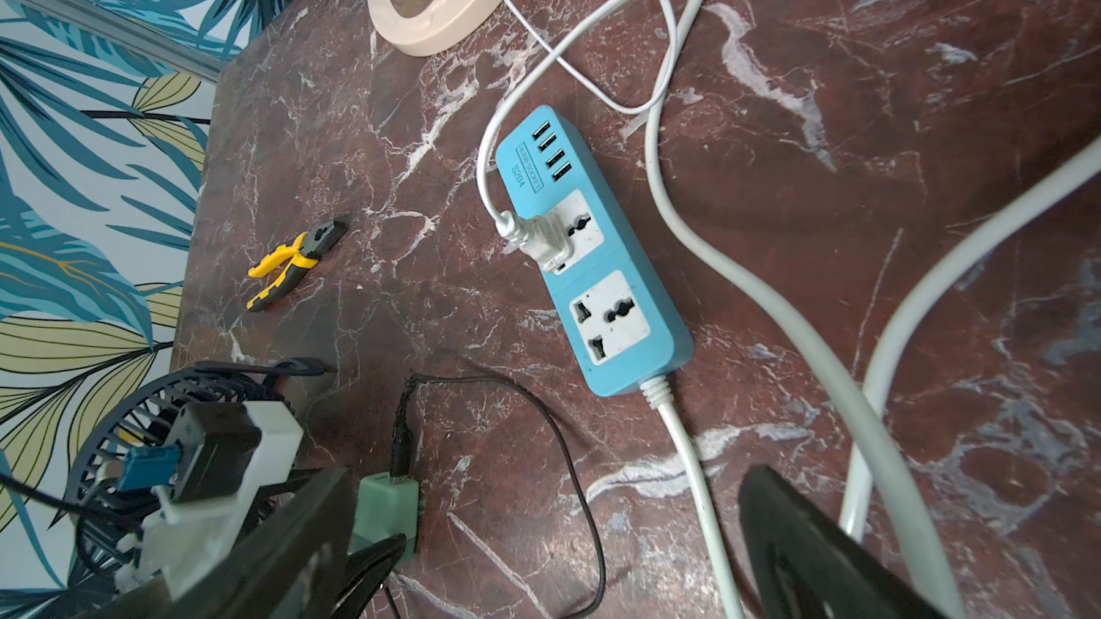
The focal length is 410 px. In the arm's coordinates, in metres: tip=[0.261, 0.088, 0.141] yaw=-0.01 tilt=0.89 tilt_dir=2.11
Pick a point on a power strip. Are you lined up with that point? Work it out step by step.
Power strip: pixel (603, 265)
Where the gripper would land if lowered vertically: (695, 426)
Error right in the picture ≈ -0.031 m
Error up in the picture ≈ 0.073 m
Picture right, in the arm's axes = (cos(yaw), sin(yaw)) = (cos(-0.01), sin(-0.01)) = (1.000, -0.010)
Picture up, in the arm's axes = (-sin(yaw), cos(yaw)) = (0.010, 1.000)
Move = error right × picture right + error up × picture up = -0.031 × (1.000, -0.010) + 0.073 × (0.010, 1.000) = (-0.030, 0.073) m
New position = tip + move = (0.261, 0.088) + (-0.030, 0.073) = (0.231, 0.161) m
Length of the move = √((-0.030)² + 0.073²) = 0.079 m
Lined up (within 0.02 m)? 0.079 ≥ 0.02, so no
